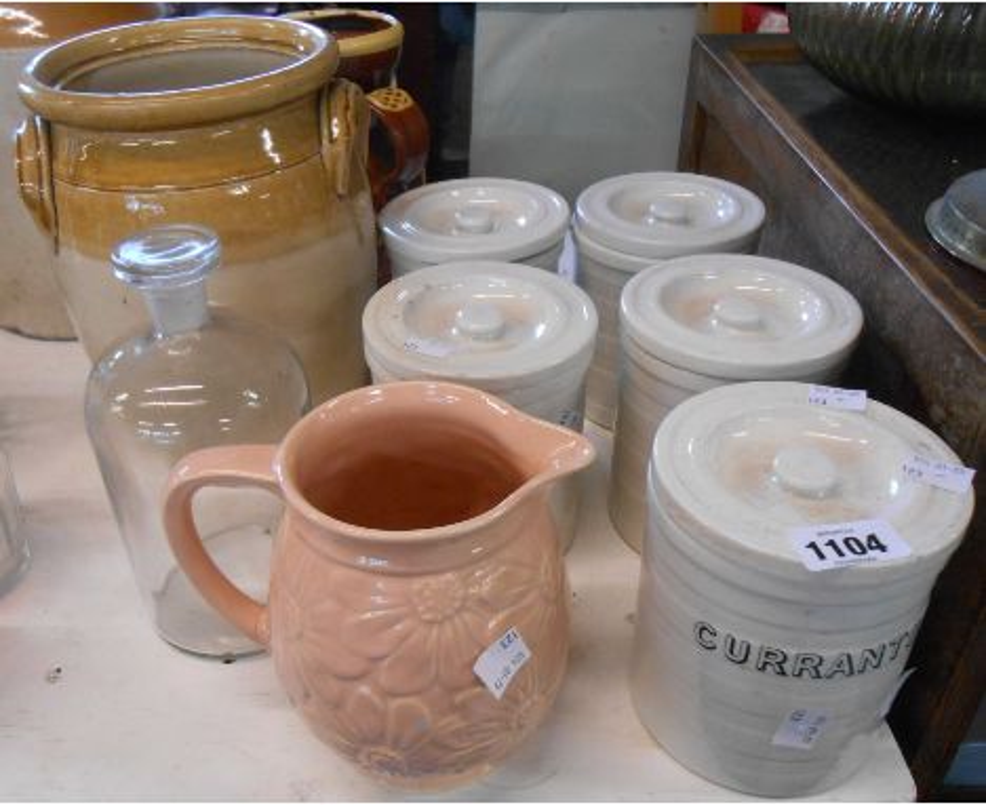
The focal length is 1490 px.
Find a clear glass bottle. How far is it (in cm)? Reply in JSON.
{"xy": [180, 420], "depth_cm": 78.7}
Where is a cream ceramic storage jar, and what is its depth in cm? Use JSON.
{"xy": [715, 348], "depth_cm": 73.5}
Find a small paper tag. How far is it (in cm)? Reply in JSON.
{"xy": [848, 544], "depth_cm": 61.2}
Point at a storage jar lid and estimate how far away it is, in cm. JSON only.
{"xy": [799, 470], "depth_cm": 64.9}
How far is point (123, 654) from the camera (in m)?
0.756
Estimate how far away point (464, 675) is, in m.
0.612
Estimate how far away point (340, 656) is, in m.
0.614
